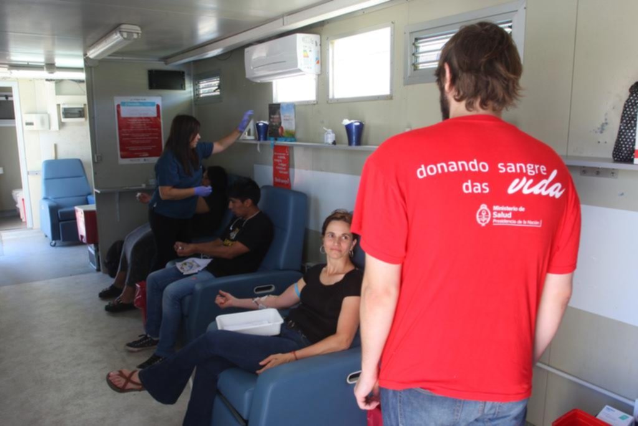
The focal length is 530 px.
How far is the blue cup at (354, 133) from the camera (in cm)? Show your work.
Edge pixels: (354, 120), (354, 146)
Real size ≈ 13.9 cm
Size in the image = 146 - 120 = 26 px
Depth = focal length · real size / size in the image = 530 · 13.9 / 26 = 283.3 cm
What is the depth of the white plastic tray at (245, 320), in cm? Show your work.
Edge pixels: (215, 322), (283, 322)
Real size ≈ 29.6 cm
Size in the image = 283 - 215 = 68 px
Depth = focal length · real size / size in the image = 530 · 29.6 / 68 = 230.7 cm
